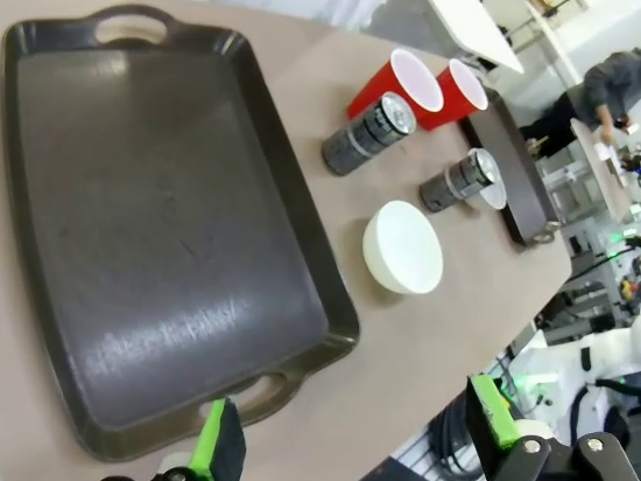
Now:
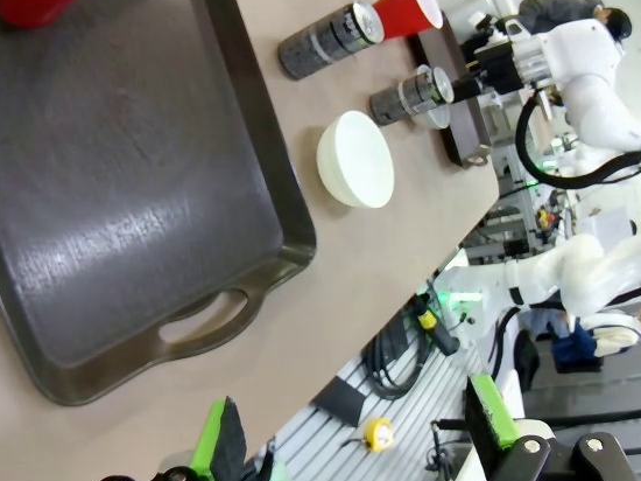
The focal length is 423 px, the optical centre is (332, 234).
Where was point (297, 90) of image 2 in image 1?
[342, 185]
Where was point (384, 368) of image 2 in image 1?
[452, 454]
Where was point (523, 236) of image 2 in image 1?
[610, 310]
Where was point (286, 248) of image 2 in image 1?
[330, 335]
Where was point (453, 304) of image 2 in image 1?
[530, 387]
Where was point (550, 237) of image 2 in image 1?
[636, 308]
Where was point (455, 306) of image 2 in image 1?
[532, 389]
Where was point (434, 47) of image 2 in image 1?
[488, 129]
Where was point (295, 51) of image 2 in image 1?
[336, 149]
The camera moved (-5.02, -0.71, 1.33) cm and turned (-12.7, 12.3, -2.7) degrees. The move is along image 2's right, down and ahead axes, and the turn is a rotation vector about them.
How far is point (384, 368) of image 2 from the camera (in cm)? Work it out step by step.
Match in image 1: (452, 454)
Lens distortion: too large to triangulate
Depth ≈ 74.8 cm
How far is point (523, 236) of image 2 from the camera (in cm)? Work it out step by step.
Match in image 1: (610, 310)
Lens distortion: too large to triangulate
Depth ≈ 251.6 cm
